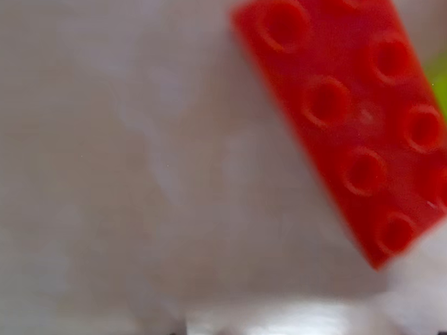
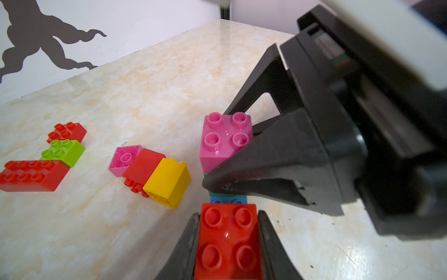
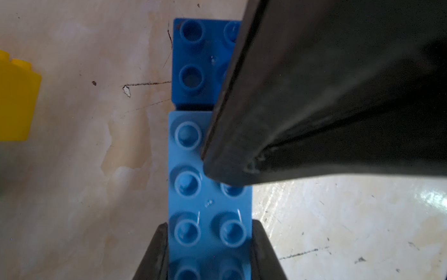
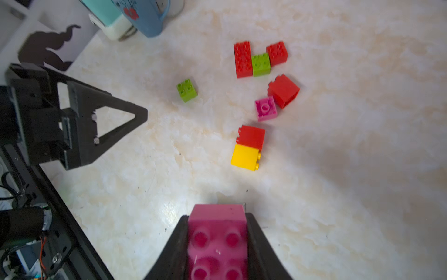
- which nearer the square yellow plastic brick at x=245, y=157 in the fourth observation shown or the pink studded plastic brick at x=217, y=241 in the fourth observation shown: The pink studded plastic brick
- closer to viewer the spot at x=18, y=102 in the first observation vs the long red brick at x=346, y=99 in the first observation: The long red brick at x=346, y=99 in the first observation
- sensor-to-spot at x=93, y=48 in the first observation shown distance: 88 millimetres
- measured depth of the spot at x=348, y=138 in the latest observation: 251 millimetres
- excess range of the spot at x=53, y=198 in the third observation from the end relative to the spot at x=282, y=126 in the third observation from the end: 123 millimetres
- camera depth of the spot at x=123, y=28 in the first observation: 87 millimetres
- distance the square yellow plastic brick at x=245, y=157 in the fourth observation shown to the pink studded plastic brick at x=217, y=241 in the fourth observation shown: 177 millimetres
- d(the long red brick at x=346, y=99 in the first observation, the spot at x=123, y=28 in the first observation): 52 millimetres
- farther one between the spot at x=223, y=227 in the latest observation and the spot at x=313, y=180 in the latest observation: The spot at x=313, y=180 in the latest observation
